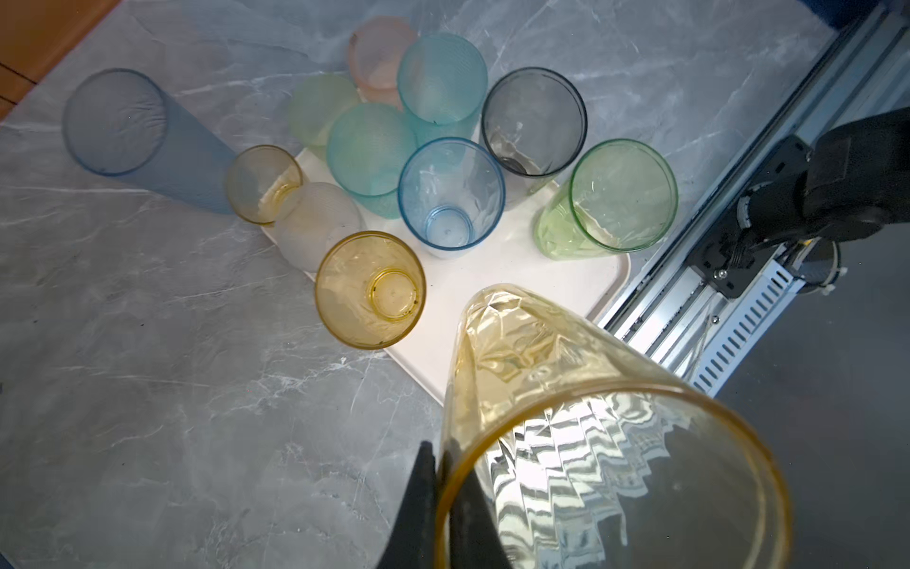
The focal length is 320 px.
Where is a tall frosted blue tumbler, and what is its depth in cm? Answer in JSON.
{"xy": [166, 137], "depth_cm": 25.1}
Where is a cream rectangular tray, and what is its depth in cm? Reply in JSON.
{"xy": [579, 285], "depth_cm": 38.0}
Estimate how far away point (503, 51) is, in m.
0.406
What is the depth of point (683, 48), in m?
0.405
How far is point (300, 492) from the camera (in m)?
0.364
